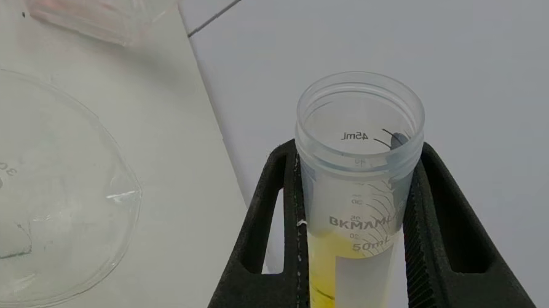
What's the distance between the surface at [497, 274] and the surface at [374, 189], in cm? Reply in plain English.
Straight-line distance, the surface at [497, 274] to the surface at [374, 189]: 3.6 cm.

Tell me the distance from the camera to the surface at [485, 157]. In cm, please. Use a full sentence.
From where the picture was taken, the surface at [485, 157] is about 30.4 cm away.

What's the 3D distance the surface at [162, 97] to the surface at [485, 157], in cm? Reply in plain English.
Straight-line distance, the surface at [162, 97] to the surface at [485, 157]: 28.3 cm.

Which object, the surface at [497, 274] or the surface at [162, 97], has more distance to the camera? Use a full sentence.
Of the pair the surface at [497, 274] and the surface at [162, 97], the one farther out is the surface at [162, 97].

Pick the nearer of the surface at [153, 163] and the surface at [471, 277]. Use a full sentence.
Comparing how far the surface at [153, 163] and the surface at [471, 277] are from the camera, the nearer is the surface at [471, 277].

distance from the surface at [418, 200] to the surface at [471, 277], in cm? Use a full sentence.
The surface at [418, 200] and the surface at [471, 277] are 2.8 cm apart.

